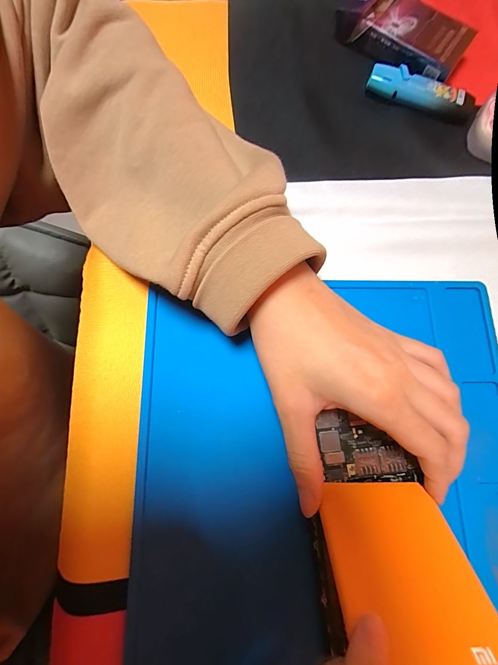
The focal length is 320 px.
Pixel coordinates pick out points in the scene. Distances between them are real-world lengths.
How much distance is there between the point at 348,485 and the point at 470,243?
0.187 meters

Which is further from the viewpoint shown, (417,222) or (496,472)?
(417,222)

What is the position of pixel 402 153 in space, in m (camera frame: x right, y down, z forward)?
(0.119, -0.138, 0.250)

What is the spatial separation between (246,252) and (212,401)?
0.093 meters

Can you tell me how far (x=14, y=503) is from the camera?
0.910ft

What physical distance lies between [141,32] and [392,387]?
0.248 metres

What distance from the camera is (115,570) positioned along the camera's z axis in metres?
0.174

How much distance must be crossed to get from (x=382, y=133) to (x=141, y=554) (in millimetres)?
332

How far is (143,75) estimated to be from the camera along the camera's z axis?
182mm

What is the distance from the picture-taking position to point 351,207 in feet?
0.771

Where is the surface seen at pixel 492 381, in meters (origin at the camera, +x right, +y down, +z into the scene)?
(0.155, 0.031, 0.205)

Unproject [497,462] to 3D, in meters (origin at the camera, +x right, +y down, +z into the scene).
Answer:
(0.150, 0.079, 0.194)

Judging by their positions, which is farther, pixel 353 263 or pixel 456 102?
pixel 456 102

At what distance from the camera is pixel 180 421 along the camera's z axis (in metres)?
0.192

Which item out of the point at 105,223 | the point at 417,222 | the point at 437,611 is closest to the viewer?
the point at 437,611

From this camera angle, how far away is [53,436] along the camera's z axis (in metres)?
0.270

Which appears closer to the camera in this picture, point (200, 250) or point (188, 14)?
point (200, 250)

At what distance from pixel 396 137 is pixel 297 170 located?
0.089m

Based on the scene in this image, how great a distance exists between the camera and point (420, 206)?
237 millimetres

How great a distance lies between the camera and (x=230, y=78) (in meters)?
0.263

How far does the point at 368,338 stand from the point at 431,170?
0.559ft

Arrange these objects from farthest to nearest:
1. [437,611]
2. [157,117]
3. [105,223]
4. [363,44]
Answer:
[363,44] > [105,223] > [157,117] > [437,611]

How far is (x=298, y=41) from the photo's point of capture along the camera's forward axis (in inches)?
11.06
